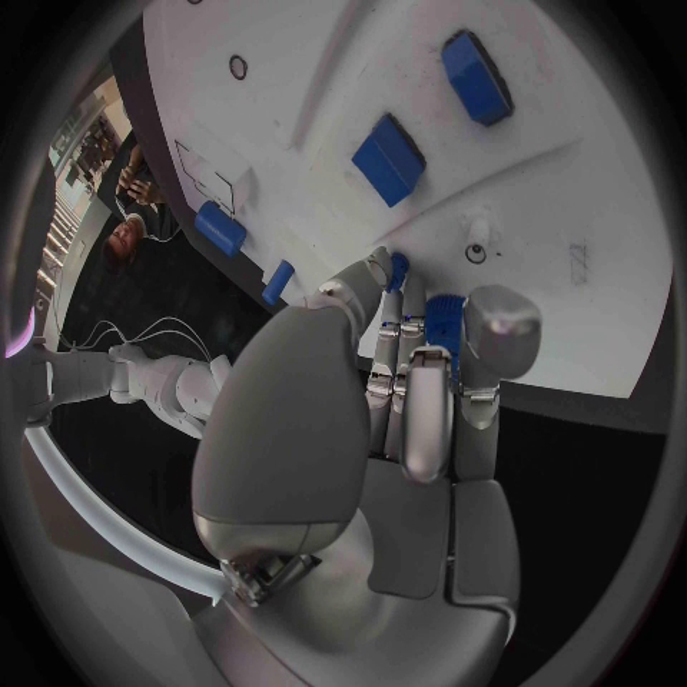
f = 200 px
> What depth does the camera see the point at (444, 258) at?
Looks like 9.8 centimetres.
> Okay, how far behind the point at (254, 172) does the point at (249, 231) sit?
The gap is 8.2 centimetres.
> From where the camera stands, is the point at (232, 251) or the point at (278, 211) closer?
The point at (278, 211), it seems.
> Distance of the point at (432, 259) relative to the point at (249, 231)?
20.2 centimetres or so.
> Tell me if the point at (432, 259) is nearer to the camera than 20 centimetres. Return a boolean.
True
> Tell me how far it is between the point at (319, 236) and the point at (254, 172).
That's roughly 6.8 centimetres.
